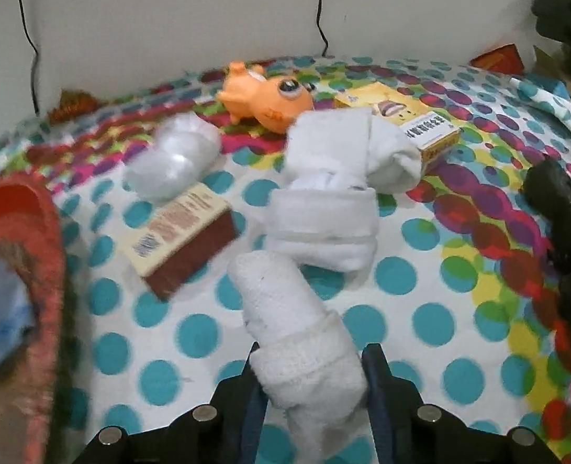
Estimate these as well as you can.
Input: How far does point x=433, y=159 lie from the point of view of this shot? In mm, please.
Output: 204 mm
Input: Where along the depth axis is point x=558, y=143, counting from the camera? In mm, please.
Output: 248 mm
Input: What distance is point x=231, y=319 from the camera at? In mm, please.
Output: 162 mm
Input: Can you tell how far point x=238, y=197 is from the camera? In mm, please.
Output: 214 mm
